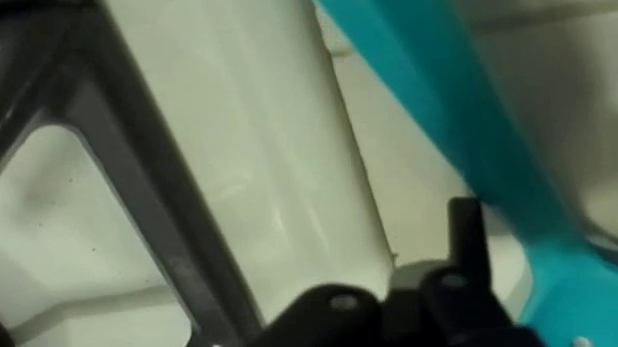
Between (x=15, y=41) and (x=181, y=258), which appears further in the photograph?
(x=181, y=258)

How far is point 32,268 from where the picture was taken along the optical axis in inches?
9.87

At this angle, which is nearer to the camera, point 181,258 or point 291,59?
point 291,59

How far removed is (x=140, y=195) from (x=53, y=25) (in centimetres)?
4.5

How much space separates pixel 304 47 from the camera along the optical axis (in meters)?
0.152

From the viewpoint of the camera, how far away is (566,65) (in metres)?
0.146

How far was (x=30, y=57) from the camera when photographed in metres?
0.156

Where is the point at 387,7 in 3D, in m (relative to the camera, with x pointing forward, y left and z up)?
(0.121, -0.013, 0.028)

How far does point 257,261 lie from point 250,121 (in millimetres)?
46

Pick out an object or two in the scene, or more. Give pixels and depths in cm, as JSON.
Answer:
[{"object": "stove grate", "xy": [120, 156], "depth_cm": 17.3}]

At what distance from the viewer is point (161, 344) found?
10.81 inches

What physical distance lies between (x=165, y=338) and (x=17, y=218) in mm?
67

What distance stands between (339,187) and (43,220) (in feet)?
0.343

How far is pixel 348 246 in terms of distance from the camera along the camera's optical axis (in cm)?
18.9

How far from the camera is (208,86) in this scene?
163 mm

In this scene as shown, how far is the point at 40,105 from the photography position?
16.1 centimetres

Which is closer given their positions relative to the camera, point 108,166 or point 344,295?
point 344,295

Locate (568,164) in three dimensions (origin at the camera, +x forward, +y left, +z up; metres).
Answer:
(0.163, -0.060, 0.002)
